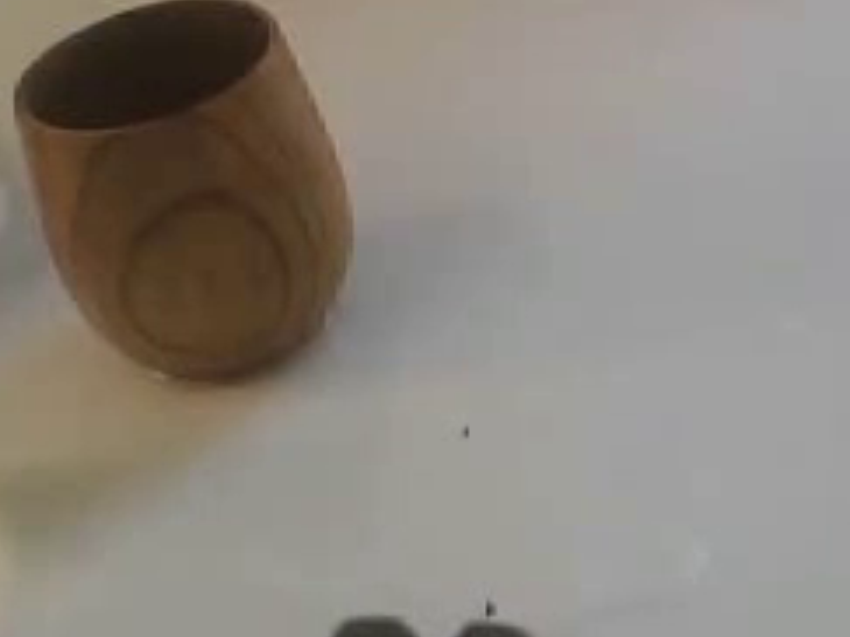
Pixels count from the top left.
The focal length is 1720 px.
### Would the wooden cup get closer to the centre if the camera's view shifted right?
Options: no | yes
no

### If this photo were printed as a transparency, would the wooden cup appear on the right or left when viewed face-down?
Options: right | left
right

